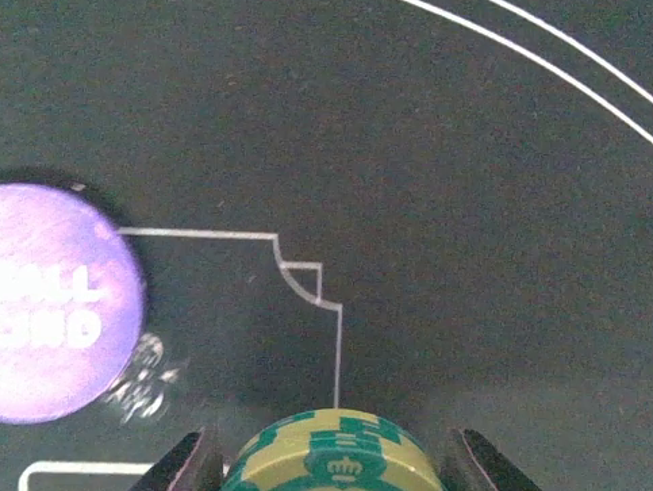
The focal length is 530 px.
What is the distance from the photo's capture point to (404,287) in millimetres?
110

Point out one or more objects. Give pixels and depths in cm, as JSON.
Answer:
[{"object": "purple button", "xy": [19, 302], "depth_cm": 10.4}]

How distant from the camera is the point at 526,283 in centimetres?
11.2

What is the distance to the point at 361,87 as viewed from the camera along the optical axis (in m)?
0.108

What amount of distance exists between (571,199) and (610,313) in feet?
0.085

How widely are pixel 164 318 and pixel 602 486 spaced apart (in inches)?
4.02

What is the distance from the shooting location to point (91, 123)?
104 millimetres

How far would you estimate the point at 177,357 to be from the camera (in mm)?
107

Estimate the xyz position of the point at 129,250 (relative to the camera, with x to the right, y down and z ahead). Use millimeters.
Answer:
(-39, 1, 103)

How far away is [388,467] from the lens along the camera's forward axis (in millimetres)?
73

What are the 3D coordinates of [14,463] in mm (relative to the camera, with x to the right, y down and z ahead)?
(-65, 45, 106)

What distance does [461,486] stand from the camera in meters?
0.078

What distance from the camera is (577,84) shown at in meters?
0.111

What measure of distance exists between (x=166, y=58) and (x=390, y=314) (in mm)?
68

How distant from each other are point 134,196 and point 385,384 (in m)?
0.064
